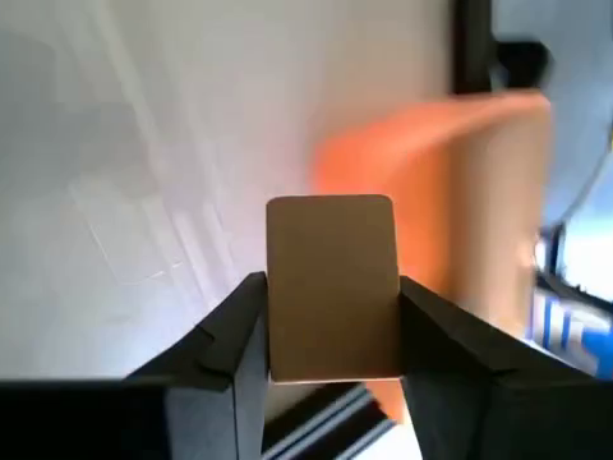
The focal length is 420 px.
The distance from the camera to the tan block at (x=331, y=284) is 9.9 cm.
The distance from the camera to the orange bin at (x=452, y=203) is 30.3 cm.
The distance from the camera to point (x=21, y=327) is 17.5 cm.
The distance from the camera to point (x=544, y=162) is 24.7 cm.
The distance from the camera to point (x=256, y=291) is 9.4 cm.
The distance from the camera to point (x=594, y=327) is 218.7 cm.
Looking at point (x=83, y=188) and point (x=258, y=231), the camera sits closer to point (x=83, y=188).
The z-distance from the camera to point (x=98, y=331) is 19.6 cm.
